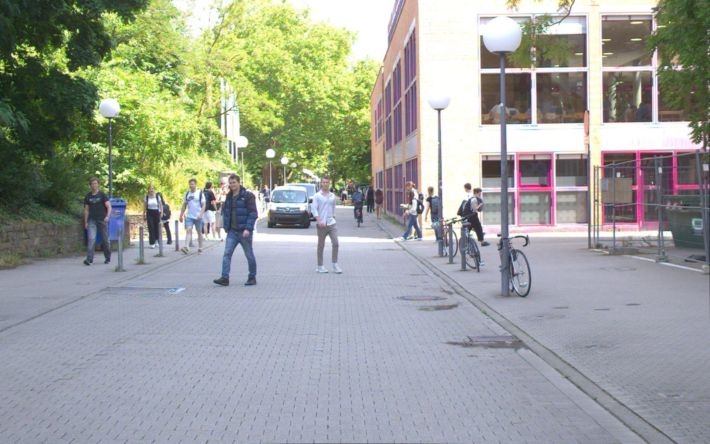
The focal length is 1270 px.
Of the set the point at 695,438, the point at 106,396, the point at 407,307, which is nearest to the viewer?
the point at 695,438

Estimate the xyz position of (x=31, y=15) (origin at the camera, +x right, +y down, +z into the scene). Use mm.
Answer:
(-6906, -4309, 27271)

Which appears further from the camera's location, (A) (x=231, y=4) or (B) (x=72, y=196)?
(A) (x=231, y=4)

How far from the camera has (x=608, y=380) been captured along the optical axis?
33.3 feet

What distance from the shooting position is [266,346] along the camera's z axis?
12.7m

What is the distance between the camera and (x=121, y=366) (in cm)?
1124

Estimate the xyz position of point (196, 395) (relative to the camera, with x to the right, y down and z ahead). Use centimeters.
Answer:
(-119, 135, 968)

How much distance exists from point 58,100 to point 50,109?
1513 millimetres

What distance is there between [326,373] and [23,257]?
17.0m

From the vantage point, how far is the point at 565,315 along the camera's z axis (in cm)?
1523

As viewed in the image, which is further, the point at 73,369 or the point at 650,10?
the point at 650,10

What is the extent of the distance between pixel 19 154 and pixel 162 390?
2135 cm

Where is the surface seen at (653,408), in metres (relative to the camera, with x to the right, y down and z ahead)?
(2.11, 1.33, 8.88)

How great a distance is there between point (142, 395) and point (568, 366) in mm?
3772

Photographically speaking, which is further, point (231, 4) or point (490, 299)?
point (231, 4)

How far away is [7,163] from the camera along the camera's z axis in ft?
95.9

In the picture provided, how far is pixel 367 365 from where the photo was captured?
11.2 m

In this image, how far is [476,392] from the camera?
385 inches

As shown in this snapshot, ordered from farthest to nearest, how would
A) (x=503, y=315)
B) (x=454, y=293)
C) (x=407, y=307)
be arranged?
1. (x=454, y=293)
2. (x=407, y=307)
3. (x=503, y=315)

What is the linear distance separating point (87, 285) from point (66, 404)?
11.5m

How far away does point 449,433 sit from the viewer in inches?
318

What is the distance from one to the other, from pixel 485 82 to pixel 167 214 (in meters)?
13.0

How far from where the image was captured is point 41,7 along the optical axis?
27269mm
